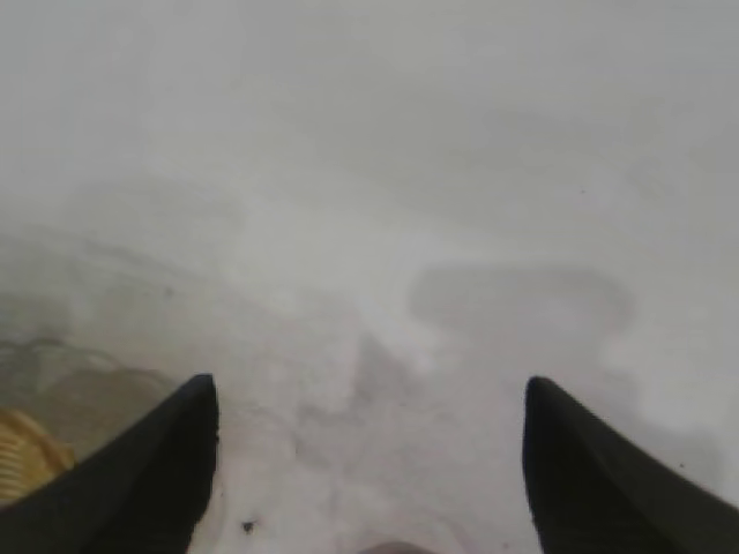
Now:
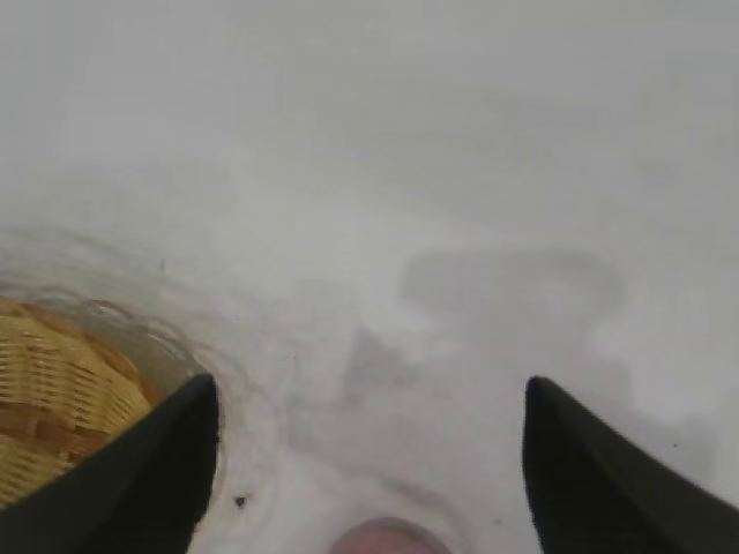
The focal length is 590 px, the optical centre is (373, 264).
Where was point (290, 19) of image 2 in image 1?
[293, 48]
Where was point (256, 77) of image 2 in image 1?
[260, 105]
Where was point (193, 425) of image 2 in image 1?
on the gripper
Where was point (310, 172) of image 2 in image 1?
[313, 197]
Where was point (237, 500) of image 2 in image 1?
[244, 525]
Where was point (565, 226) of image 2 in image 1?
[567, 247]
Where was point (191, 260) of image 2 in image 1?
[197, 285]
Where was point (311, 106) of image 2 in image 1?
[314, 133]
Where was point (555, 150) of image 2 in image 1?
[556, 172]
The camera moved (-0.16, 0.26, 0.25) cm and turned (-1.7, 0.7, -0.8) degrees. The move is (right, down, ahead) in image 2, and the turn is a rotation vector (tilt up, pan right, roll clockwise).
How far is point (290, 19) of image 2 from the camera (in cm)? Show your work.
Same point in image 1: (293, 48)
Lens distortion: small
With the camera's turn undone = (293, 48) rotated by (1.7, -0.7, 0.8) degrees = (288, 26)
Shift in y = 26 − 19 = 7 px, too small to triangulate
Depth by eye ≈ 30.7 cm
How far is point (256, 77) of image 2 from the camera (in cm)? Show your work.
Same point in image 1: (260, 105)
Lens distortion: small
With the camera's turn undone = (260, 105) rotated by (1.7, -0.7, 0.8) degrees = (254, 84)
Shift in y = 84 − 77 = 7 px, too small to triangulate
Depth by eye ≈ 30.6 cm
